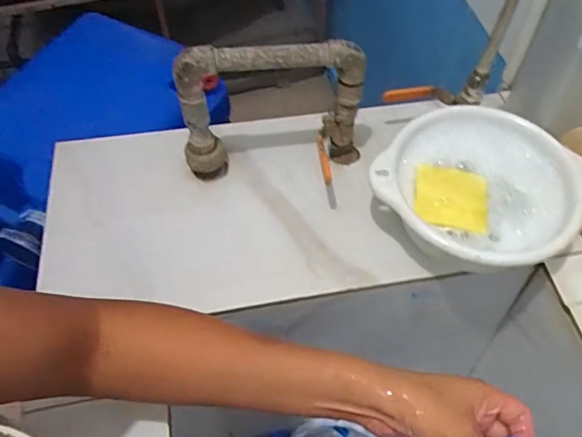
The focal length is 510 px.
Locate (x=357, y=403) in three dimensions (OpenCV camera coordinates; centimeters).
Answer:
(4.7, 13.2, 36.2)

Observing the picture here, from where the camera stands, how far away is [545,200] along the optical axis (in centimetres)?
53.3

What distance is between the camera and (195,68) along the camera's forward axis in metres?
0.506

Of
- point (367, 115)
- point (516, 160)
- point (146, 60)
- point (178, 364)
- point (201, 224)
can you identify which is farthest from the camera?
point (146, 60)

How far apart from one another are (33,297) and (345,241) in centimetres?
33.6

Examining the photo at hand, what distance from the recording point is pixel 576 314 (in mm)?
514

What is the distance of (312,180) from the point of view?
0.624 meters

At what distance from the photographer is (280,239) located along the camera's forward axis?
576 millimetres

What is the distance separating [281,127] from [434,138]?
8.11 inches

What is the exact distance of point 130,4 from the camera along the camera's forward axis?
1.517 meters

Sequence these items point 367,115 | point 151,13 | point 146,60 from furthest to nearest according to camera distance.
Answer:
point 151,13 → point 146,60 → point 367,115

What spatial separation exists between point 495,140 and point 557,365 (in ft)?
0.861

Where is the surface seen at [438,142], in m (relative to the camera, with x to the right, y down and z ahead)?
(0.167, -0.085, 0.568)

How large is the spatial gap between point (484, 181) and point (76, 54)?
2.462ft

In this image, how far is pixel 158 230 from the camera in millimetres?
622

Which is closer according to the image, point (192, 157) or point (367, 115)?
point (192, 157)

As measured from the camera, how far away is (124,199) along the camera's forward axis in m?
0.636

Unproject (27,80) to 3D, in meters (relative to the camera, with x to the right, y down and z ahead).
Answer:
(-0.476, -0.250, 0.956)

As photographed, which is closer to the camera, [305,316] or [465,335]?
[305,316]

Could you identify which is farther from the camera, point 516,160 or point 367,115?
point 367,115

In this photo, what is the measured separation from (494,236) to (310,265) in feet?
0.635

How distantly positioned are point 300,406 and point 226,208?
29.7cm

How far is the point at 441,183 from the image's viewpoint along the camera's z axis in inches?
21.12
